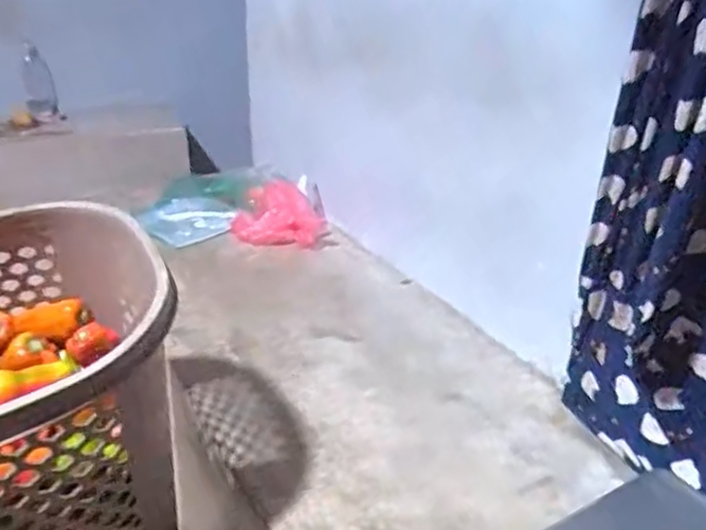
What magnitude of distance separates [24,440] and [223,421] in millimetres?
310

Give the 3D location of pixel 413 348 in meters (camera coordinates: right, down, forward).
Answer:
(0.091, 0.125, 0.942)

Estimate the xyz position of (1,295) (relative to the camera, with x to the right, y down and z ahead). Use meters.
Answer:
(-0.394, 0.034, 0.708)

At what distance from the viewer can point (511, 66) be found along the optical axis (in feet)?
3.834

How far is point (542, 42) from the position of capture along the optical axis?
1109 millimetres

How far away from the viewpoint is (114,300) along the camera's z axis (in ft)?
2.363

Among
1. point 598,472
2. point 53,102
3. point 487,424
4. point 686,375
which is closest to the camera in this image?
point 686,375

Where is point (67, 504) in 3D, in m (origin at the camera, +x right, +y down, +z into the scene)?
(-0.244, 0.204, 0.537)

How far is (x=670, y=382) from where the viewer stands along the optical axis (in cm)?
64.1

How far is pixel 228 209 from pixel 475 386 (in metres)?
0.680

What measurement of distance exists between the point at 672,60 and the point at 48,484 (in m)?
0.636

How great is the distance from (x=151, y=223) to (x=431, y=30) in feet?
2.192

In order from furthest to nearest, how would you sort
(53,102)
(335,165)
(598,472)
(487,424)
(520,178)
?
(53,102)
(335,165)
(520,178)
(487,424)
(598,472)

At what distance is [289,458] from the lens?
2.378ft

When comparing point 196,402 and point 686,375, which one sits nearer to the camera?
point 686,375

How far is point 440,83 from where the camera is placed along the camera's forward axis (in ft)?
4.201

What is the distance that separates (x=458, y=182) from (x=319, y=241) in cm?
36.6

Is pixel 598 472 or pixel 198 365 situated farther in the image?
pixel 198 365

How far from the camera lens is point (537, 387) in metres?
0.846

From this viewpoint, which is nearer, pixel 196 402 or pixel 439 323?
pixel 196 402

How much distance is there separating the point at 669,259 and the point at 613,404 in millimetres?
214

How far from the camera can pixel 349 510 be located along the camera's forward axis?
0.659m

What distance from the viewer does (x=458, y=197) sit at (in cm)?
140.2
